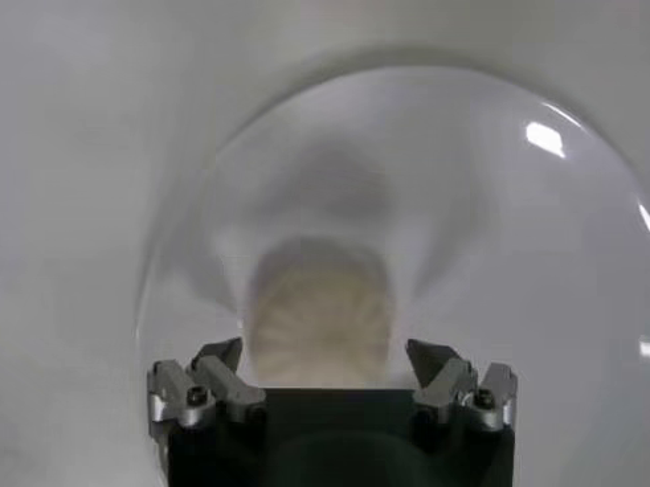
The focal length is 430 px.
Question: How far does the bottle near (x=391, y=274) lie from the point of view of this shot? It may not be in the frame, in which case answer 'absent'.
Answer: absent

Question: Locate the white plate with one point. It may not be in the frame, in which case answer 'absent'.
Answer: (x=512, y=225)

